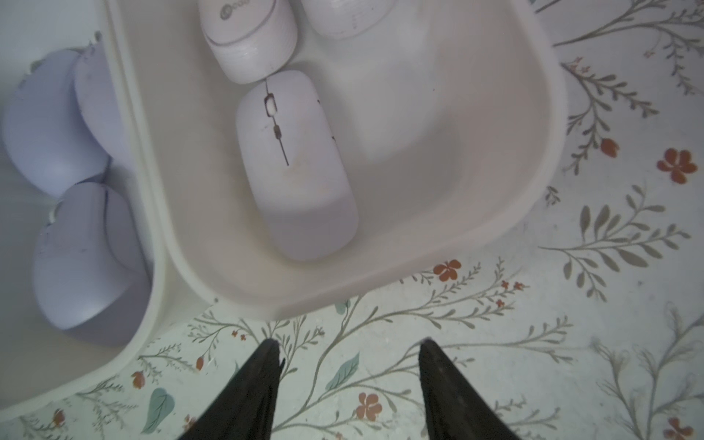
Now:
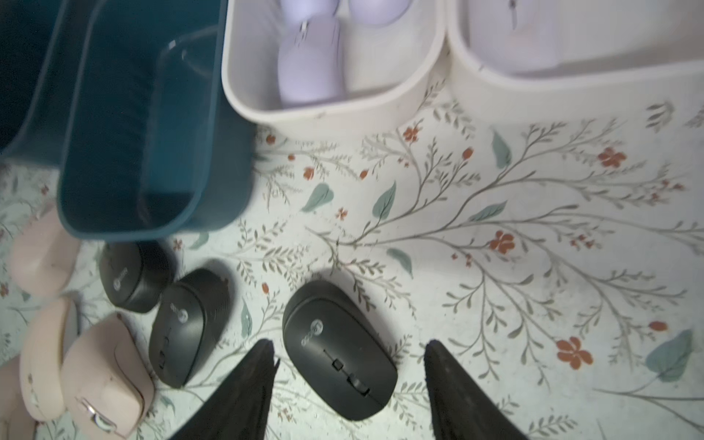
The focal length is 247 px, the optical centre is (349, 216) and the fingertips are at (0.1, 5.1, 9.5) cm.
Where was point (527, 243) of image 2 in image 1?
[394, 400]
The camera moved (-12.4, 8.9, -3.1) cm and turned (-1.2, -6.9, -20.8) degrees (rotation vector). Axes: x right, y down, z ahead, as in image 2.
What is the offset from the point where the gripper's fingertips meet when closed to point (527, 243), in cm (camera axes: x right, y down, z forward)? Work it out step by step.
Match in image 1: (394, 400)
Lens distortion: small
Without the rotation = (394, 400) rotated by (1.2, 6.9, 20.8) degrees = (356, 404)
Disparity in x = 356 - 527 = -171 px
Pixels from centre = 356 - 349 = 7 px
Depth = (focal length * move right - pixels from centre * move ahead) / disparity = (247 * (-12.4) - 7 * (-3.1)) / (-171) = (-3062.8 - (-21.7)) / (-171) = -3041.1 / (-171) = 17.8 cm
Right of the camera: about 12.9 cm
Down from the camera: about 1.8 cm
Offset = (right, down, depth) - fingertips = (12.9, 1.8, 17.8) - (0.1, 5.1, 9.5) = (12.8, -3.3, 8.3) cm
Would the fingertips close on that exact spot? no
